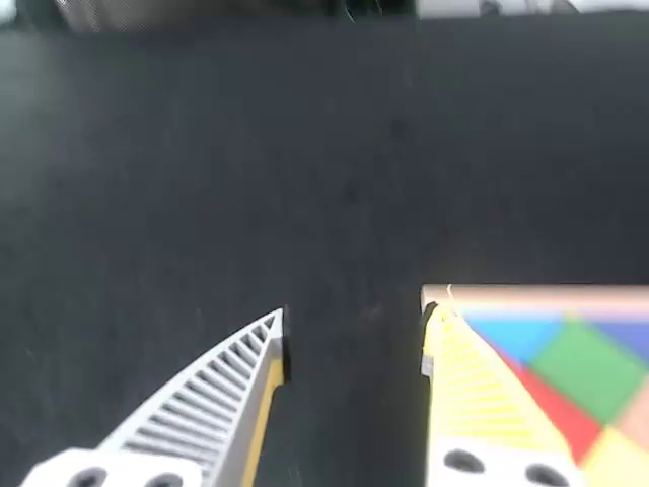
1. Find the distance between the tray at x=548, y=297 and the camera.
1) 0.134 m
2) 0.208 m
2) 0.208 m
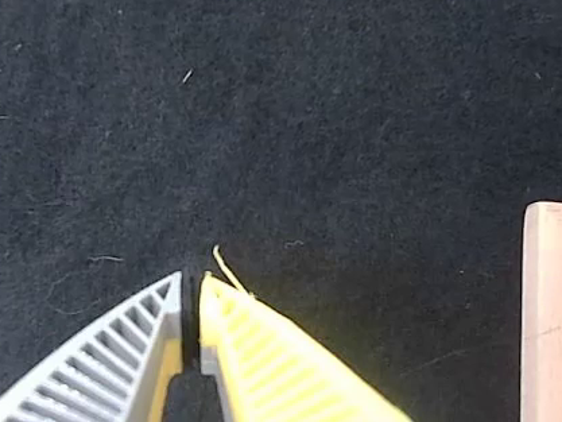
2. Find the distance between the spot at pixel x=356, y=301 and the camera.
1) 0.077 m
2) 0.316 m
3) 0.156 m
3) 0.156 m
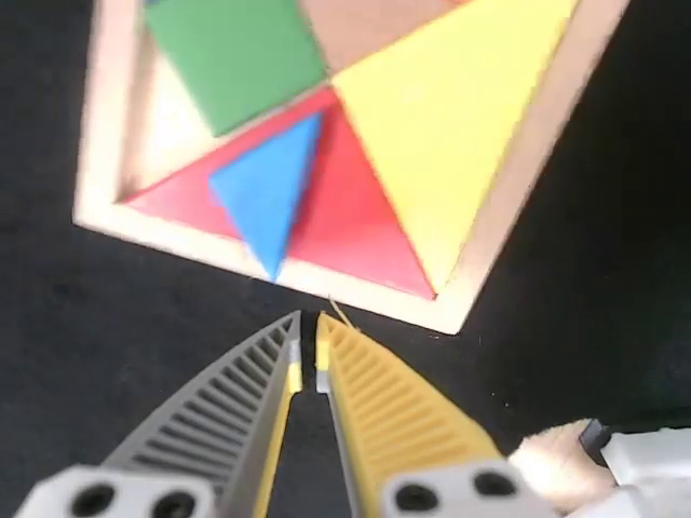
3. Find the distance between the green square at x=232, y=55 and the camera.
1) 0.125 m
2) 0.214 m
1) 0.125 m
